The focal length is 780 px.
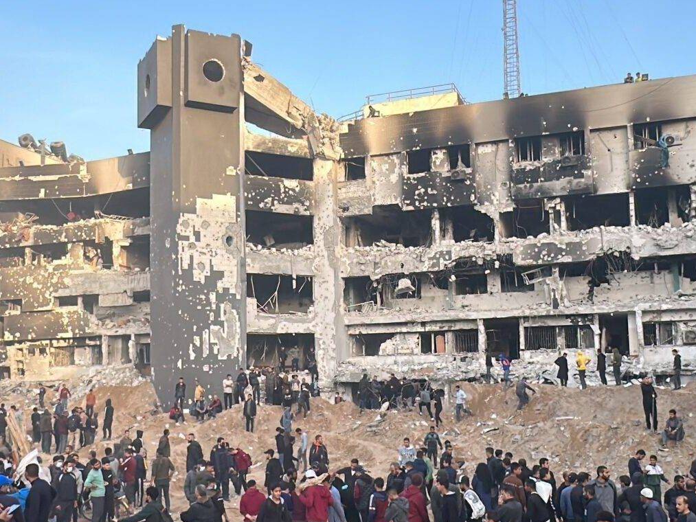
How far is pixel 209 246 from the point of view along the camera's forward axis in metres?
40.6

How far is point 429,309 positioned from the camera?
1643 inches

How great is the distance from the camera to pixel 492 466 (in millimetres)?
15670

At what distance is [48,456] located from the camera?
29.2 metres

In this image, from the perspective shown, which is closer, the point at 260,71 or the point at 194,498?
the point at 194,498

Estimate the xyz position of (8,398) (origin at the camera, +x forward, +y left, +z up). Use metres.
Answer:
(44.38, 18.80, -7.68)

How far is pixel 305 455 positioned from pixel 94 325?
26.3 meters

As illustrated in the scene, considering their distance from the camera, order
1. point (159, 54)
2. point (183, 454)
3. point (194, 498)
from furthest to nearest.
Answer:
point (159, 54)
point (183, 454)
point (194, 498)

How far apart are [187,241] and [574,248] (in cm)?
1946

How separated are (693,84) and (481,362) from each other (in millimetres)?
16950

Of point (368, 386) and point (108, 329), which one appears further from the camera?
point (108, 329)

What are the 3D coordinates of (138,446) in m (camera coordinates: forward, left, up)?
(21.52, 5.69, -5.08)

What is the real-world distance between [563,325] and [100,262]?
28.5m

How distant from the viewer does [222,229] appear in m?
41.0

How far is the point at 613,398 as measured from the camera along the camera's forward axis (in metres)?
28.8

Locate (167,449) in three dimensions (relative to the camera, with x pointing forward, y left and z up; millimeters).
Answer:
(20431, 4653, -4921)

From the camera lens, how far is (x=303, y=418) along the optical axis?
30599mm

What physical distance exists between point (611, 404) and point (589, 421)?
80.9 inches

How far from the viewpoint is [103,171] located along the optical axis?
4973 cm

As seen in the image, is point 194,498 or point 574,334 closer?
point 194,498

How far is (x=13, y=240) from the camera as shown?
51.6 meters

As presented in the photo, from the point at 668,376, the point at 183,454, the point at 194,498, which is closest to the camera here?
the point at 194,498

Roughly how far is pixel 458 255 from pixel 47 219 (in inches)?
1121
